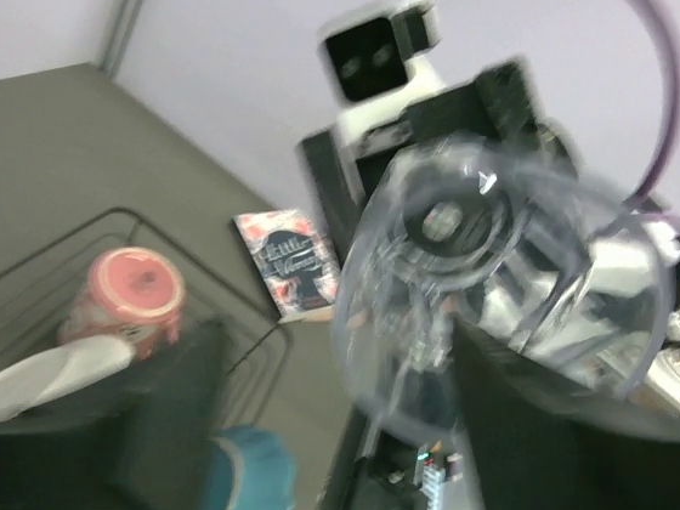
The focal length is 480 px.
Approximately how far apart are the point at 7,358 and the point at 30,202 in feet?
0.736

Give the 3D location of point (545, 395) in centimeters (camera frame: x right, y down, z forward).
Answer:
(3.6, 2.4, 8.2)

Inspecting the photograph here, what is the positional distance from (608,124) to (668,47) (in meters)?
0.117

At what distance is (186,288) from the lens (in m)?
0.645

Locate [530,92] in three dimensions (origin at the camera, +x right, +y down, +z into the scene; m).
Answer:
(0.087, -0.074, 0.218)

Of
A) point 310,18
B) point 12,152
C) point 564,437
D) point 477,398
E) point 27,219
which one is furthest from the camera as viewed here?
point 310,18

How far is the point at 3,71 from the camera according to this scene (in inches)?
27.09

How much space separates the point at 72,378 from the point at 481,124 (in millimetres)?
302

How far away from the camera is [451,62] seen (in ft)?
2.400

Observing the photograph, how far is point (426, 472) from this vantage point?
67.4 centimetres

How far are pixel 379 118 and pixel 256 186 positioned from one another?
2.252 feet

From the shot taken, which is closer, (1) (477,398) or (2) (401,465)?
(1) (477,398)

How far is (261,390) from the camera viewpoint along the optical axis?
608 millimetres

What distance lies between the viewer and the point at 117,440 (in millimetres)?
70

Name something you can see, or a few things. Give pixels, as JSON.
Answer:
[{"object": "rack wires", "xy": [208, 270]}]

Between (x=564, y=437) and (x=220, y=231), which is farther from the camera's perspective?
(x=220, y=231)

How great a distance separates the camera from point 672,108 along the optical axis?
0.685m

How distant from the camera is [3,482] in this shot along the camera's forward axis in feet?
0.166
